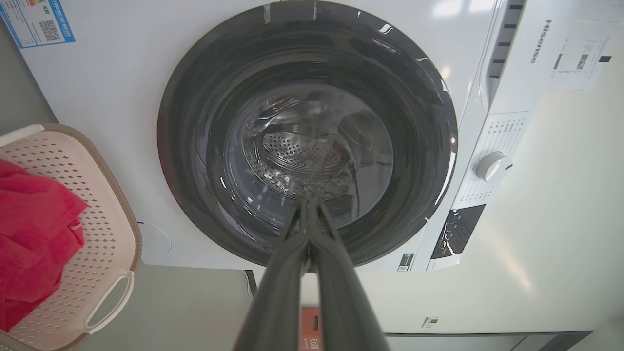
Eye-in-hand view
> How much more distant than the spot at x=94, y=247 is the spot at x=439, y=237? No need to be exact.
around 125 millimeters
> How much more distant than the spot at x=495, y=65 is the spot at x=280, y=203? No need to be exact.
around 170 millimeters
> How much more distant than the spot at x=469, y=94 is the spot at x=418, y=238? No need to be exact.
around 165 millimeters
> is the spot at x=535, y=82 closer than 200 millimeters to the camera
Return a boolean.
false
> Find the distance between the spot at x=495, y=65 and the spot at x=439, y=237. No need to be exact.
around 351 millimeters
